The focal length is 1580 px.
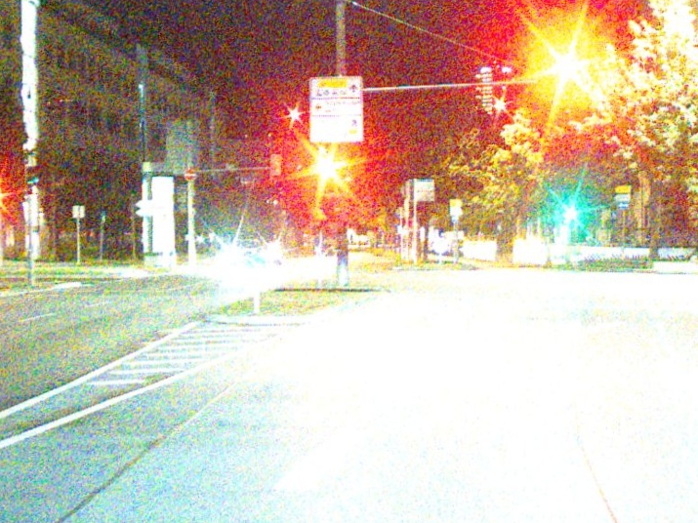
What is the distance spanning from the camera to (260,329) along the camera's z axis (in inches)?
1027

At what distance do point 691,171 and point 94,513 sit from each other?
6365 cm

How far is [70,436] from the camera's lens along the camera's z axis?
40.6ft

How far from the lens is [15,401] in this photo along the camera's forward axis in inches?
602

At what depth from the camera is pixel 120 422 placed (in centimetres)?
1351

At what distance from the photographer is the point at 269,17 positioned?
148 ft

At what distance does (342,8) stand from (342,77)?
104 inches

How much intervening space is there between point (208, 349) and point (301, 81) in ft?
77.7

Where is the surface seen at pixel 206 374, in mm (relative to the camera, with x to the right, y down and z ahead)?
(-1599, 1220, 18074)

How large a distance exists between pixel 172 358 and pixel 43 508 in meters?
11.2

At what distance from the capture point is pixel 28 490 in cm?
984

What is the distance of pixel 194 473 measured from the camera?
10.5 m

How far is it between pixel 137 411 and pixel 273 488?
4687 mm

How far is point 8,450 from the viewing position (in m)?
11.5

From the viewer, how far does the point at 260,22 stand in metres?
44.9

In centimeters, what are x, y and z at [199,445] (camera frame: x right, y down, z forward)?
(-110, 131, 1193)

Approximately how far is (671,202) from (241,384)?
2506 inches

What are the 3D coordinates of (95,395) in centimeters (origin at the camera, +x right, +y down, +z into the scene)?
(-248, 126, 1583)
